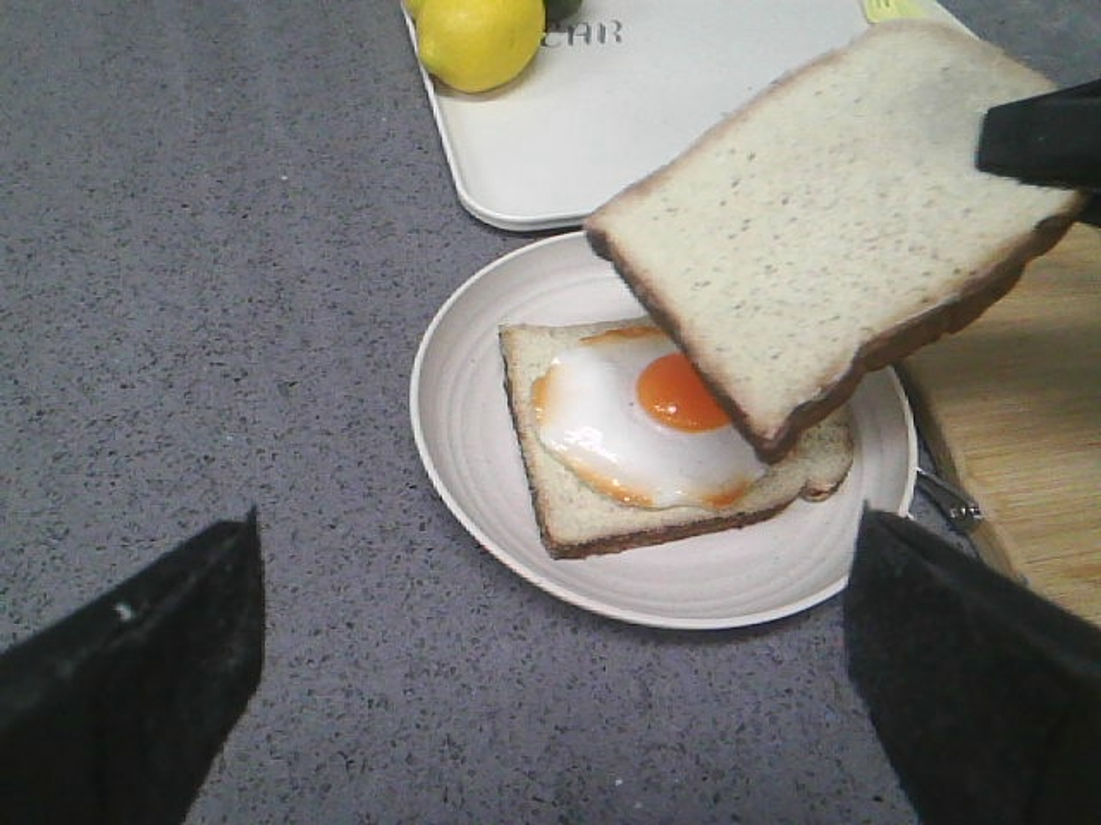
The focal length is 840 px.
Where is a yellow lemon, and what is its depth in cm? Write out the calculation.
Location: (475, 43)
Edge pixels: (418, 46), (537, 46)
Size in the image = 537 - 418 = 119 px
Physical size ≈ 7.0 cm
Distance = focal length * physical size / size in the image = 840 * 7.0 / 119 = 49.4 cm
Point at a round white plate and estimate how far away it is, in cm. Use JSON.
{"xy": [754, 574], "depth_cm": 30.9}
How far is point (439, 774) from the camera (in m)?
0.262
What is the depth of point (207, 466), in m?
0.328
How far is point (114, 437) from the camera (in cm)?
33.4
